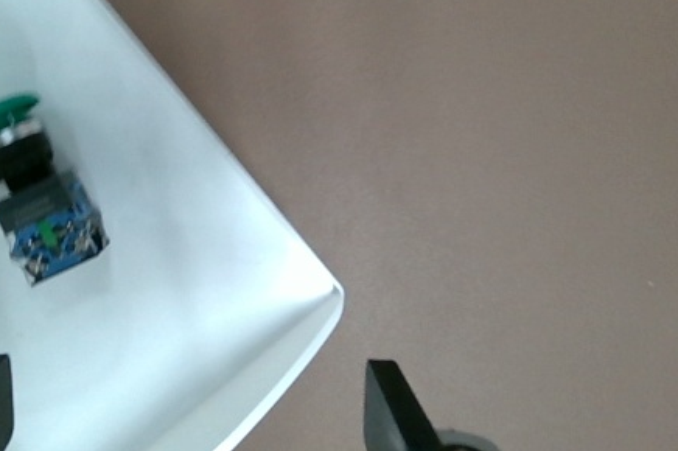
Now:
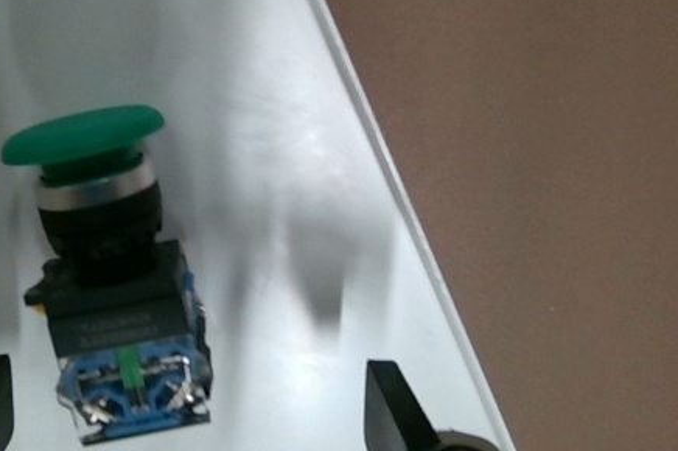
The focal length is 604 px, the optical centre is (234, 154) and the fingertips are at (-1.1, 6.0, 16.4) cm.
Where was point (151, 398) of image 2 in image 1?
[63, 249]
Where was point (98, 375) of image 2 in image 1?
[31, 243]
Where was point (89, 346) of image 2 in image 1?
[20, 223]
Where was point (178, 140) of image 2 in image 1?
[60, 114]
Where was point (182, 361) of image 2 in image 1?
[74, 225]
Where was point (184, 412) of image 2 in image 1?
[83, 254]
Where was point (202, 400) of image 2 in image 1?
[92, 245]
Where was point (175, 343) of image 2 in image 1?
[67, 213]
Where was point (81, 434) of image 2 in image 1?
[30, 282]
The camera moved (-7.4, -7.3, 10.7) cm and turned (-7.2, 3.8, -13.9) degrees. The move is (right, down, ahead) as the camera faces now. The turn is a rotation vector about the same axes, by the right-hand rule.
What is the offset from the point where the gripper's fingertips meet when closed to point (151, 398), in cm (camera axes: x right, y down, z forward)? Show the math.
Same point in image 1: (63, 249)
Lens distortion: small
With the camera's turn undone = (63, 249) rotated by (7.2, -3.8, 13.9) degrees = (12, 125)
Disparity in y = 125 - 398 = -273 px
Pixels from centre = 125 - 154 = -29 px
Depth = (focal length × move down - pixels from centre × move ahead) / disparity = (604 × (-7.3) - (-29) × 10.7) / (-273) = (-4409.2 - (-310.3)) / (-273) = -4098.9 / (-273) = 15.0 cm
Right of the camera = (x - centre x) × depth / focal length = (151 - 234) × 15.0 / 604 = -2.1 cm
Down from the camera = (y - centre y) × depth / focal length = (398 - 154) × 15.0 / 604 = 6.1 cm
Offset = (right, down, depth) - fingertips = (-2.1, 6.1, 15.0) - (-1.1, 6.0, 16.4) = (-1.0, 0.1, -1.4) cm
Would the fingertips close on that exact spot? yes
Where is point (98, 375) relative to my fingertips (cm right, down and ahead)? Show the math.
Same point in image 1: (31, 243)
Lens distortion: small
With the camera's turn undone = (31, 243) rotated by (7.2, -3.8, 13.9) degrees = (-20, 111)
Disparity in y = 111 - 375 = -264 px
Pixels from centre = 111 - 154 = -43 px
Depth = (focal length × move down - pixels from centre × move ahead) / disparity = (604 × (-7.3) - (-43) × 10.7) / (-264) = (-4409.2 - (-460.1)) / (-264) = -3949.1 / (-264) = 15.0 cm
Right of the camera = (x - centre x) × depth / focal length = (98 - 234) × 15.0 / 604 = -3.4 cm
Down from the camera = (y - centre y) × depth / focal length = (375 - 154) × 15.0 / 604 = 5.5 cm
Offset = (right, down, depth) - fingertips = (-3.4, 5.5, 15.0) - (-1.1, 6.0, 16.4) = (-2.3, -0.5, -1.4) cm
Would the fingertips close on that exact spot? maybe
